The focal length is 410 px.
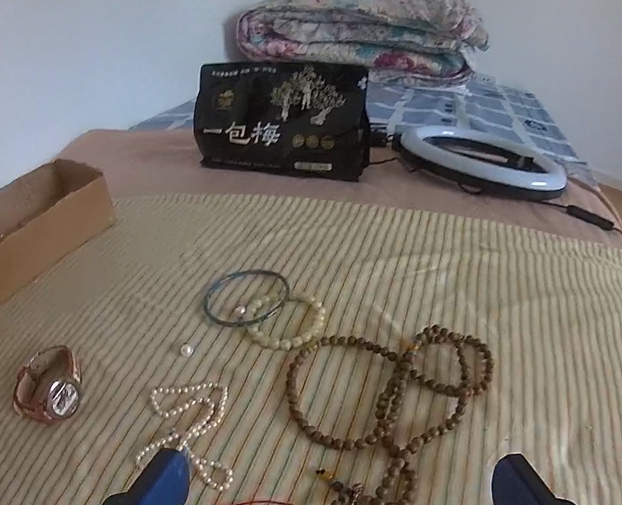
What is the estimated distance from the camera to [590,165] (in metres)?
1.446

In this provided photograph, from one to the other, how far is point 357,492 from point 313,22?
1260mm

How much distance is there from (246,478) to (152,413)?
8.0cm

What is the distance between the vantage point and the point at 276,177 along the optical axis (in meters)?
0.531

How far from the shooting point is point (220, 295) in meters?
0.330

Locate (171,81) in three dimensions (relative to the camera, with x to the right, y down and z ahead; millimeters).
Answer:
(-380, -486, 1019)

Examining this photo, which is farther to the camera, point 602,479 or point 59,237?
point 59,237

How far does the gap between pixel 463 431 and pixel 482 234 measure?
0.791 feet

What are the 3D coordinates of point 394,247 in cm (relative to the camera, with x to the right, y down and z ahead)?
(7.7, -0.5, 37.8)

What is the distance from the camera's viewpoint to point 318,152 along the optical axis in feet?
1.655

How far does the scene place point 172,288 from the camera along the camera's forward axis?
1.118 feet

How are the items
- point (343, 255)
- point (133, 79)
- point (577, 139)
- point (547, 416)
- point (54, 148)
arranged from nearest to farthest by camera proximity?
1. point (547, 416)
2. point (343, 255)
3. point (54, 148)
4. point (133, 79)
5. point (577, 139)

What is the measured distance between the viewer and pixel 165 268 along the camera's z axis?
1.196 feet

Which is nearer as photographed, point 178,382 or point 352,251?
point 178,382

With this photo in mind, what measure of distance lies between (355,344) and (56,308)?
0.275m

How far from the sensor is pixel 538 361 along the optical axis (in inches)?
10.23

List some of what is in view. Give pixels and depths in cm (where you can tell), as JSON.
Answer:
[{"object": "pale bead bracelet", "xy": [288, 323]}, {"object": "folded quilt", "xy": [361, 32], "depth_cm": 110.4}, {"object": "loose pearl", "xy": [186, 350], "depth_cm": 27.5}, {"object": "brown-strap watch", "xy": [49, 385]}, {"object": "pearl strand", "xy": [194, 425]}, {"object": "ring light", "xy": [484, 162]}]

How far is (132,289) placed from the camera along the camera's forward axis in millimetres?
341
